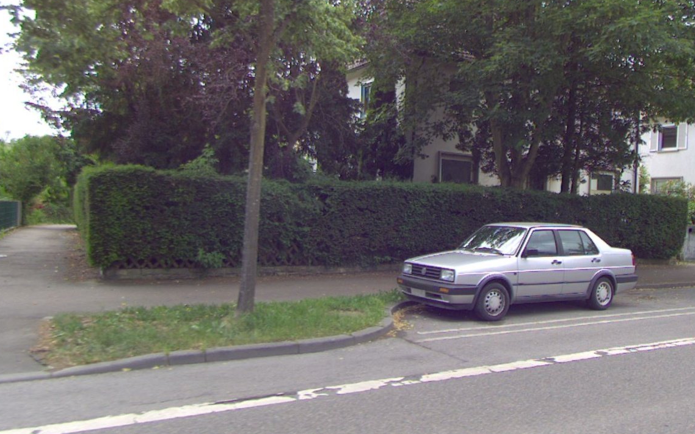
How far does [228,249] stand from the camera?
11633mm

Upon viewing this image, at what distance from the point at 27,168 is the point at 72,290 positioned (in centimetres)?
2371

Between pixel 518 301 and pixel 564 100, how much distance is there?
1045 cm

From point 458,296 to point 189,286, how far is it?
443cm

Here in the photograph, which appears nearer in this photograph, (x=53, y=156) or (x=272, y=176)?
(x=272, y=176)

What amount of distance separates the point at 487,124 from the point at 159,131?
33.6ft

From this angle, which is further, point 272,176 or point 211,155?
point 211,155

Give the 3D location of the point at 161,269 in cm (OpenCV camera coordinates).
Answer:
(-344, 93, 1126)

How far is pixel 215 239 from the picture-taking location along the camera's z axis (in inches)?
450

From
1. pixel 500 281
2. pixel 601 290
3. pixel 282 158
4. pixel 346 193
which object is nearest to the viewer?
pixel 500 281

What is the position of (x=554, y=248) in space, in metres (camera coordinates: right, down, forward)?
(3.36, 0.49, 9.64)

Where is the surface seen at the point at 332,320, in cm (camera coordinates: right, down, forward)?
(-18, 121, 728)

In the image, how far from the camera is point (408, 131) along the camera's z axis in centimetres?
1931

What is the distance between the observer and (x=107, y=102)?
14182mm

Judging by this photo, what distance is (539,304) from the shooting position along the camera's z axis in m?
9.93

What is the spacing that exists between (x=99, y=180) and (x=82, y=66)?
3146mm

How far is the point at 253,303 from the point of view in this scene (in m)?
8.34

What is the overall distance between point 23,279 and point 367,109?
42.8 ft

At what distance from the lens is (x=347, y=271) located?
12.5 meters

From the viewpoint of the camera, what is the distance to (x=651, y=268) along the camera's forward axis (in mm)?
15190

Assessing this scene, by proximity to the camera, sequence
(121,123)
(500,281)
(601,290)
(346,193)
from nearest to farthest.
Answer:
(500,281) → (601,290) → (346,193) → (121,123)

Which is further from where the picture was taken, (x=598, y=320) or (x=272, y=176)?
(x=272, y=176)

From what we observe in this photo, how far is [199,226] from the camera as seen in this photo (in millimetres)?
11188
